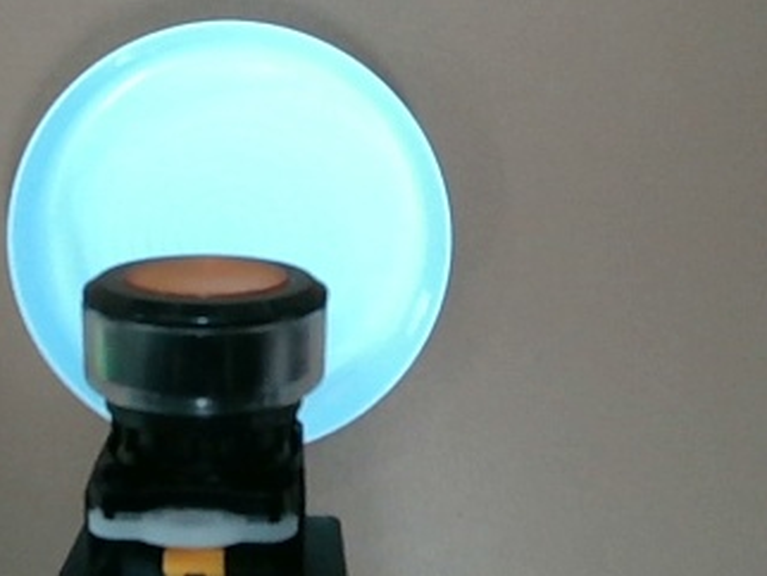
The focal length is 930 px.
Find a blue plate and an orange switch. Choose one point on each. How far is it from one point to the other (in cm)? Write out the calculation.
Blue plate: pixel (232, 184), depth ≈ 39.7 cm
Orange switch: pixel (206, 386), depth ≈ 12.1 cm
Offset in the image plane ≈ 4.7 cm
Depth offset = 39.7 - 12.1 = 27.6 cm
Straight-line distance = √(offset in the image plane² + depth offset²) = √(4.7² + 27.6²) = 28.0 cm
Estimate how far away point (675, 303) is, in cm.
41.5
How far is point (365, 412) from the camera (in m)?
0.424
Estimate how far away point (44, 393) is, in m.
0.420
